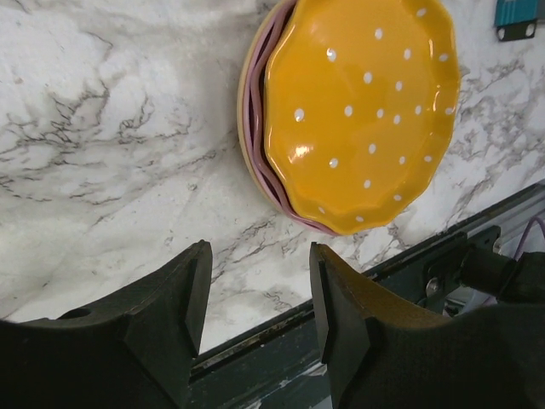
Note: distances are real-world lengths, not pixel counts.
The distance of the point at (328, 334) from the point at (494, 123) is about 49.7 cm.
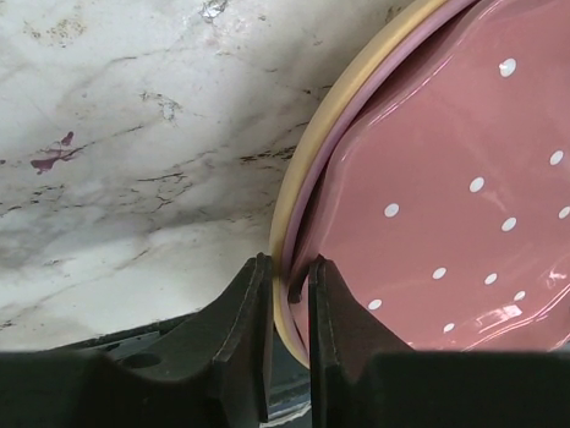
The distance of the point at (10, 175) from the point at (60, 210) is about 1.7 cm.
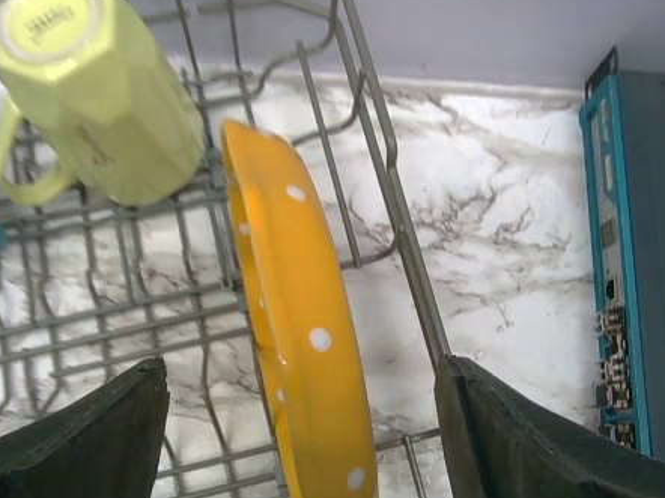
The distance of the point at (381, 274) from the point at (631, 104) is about 18.7 cm.
